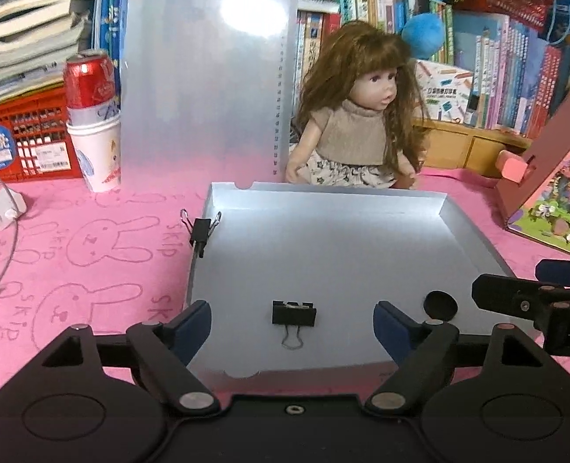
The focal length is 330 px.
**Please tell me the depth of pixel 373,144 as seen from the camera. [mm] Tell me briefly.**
Pixel 373,144 lies at roughly 413 mm from the camera.

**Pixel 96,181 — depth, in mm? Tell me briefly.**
The depth of pixel 96,181 is 384 mm.

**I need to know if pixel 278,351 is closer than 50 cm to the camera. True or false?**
True.

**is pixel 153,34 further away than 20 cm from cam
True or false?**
True.

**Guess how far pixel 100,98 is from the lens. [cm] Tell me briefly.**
Pixel 100,98 sits 32.2 cm from the camera.

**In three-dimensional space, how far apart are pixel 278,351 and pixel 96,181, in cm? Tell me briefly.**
Between pixel 278,351 and pixel 96,181, the distance is 33.0 cm.

